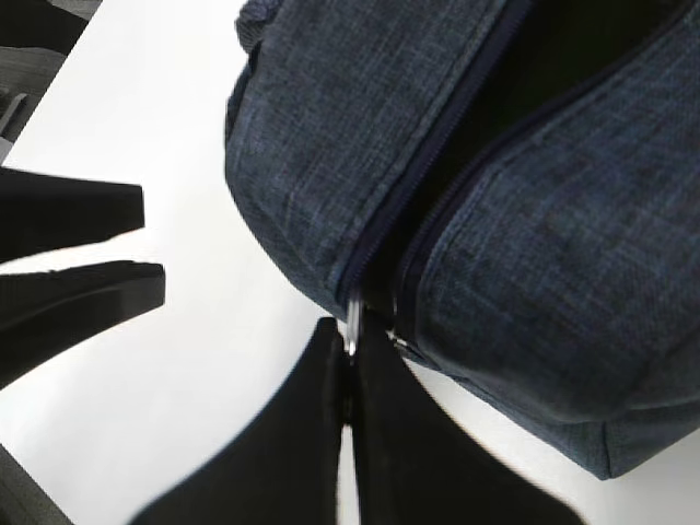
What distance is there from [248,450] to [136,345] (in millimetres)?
377

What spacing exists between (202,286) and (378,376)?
0.331 m

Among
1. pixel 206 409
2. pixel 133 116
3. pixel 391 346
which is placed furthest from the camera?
pixel 133 116

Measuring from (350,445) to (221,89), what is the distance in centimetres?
41.9

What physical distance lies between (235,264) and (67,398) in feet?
0.586

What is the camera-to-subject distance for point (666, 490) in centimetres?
23.1

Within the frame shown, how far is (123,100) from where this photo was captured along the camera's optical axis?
1.771 ft

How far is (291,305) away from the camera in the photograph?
14.04 inches

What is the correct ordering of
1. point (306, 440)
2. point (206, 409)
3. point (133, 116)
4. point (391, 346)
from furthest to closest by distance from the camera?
point (133, 116) → point (206, 409) → point (391, 346) → point (306, 440)

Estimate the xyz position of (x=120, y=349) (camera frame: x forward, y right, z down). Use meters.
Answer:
(0.418, -0.179, 0.082)

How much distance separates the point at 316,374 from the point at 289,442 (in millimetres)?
19

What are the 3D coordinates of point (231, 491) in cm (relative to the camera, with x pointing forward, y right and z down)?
(6.1, -1.4, 2.8)

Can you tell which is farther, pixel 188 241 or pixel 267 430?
pixel 188 241

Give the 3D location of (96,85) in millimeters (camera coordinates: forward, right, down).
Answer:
(573, -271, -166)

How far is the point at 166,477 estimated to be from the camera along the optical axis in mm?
355

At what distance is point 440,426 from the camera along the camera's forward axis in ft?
0.253

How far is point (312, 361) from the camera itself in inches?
3.76

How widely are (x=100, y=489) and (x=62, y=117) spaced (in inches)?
15.42

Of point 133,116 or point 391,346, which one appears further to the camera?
point 133,116

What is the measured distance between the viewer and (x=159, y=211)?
0.454 metres

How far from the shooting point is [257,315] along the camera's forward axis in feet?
1.205

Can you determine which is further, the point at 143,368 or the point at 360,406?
the point at 143,368

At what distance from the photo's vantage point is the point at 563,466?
0.826 feet
